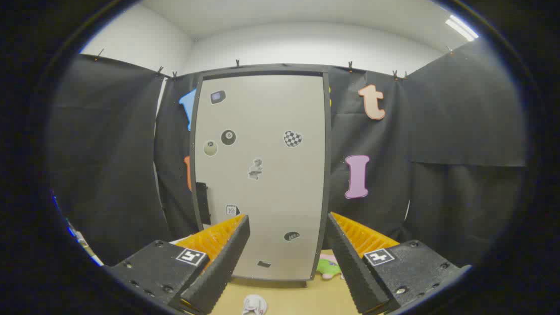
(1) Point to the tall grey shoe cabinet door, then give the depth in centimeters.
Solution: <262, 171>, 41.7 centimeters
